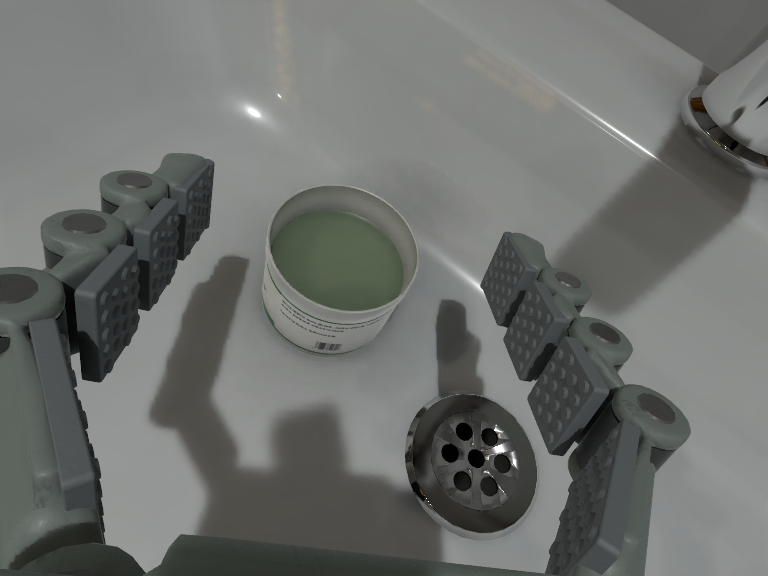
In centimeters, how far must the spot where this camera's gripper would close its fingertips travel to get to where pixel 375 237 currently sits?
7.8

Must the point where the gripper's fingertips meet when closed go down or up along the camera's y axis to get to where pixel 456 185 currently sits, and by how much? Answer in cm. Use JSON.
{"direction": "up", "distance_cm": 3.9}

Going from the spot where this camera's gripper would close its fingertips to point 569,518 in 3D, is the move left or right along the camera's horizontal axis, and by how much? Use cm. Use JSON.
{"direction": "right", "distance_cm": 4.3}

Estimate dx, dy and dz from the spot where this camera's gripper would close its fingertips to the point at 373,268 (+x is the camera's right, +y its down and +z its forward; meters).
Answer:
(0.003, 0.005, 0.068)

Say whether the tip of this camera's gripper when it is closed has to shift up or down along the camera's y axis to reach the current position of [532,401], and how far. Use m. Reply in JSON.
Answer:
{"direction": "down", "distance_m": 0.043}

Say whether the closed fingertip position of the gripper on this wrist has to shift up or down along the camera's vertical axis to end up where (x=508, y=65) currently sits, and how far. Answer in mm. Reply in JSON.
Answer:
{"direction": "up", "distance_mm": 86}

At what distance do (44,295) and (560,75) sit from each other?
0.702 ft

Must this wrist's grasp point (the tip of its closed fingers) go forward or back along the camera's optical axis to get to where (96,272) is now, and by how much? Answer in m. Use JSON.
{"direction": "back", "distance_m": 0.060}

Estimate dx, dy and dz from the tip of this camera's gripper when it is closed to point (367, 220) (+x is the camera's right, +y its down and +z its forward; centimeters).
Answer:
(0.0, -1.8, 8.0)

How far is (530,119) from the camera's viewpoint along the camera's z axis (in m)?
0.221

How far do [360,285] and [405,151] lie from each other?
0.284ft

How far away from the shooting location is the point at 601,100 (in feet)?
0.702

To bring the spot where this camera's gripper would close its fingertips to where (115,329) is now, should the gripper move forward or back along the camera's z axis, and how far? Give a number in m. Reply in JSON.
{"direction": "back", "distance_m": 0.054}

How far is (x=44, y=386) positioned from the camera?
6.6cm

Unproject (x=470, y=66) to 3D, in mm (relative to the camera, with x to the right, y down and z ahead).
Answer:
(40, -102, 225)

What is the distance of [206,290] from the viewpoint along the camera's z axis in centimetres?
22.3

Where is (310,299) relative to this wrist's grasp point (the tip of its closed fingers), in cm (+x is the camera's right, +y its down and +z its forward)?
(-2.3, 1.9, 5.2)

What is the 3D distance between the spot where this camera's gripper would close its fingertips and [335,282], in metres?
0.062

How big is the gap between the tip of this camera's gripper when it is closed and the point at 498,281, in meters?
0.047

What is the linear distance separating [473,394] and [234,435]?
0.362 ft
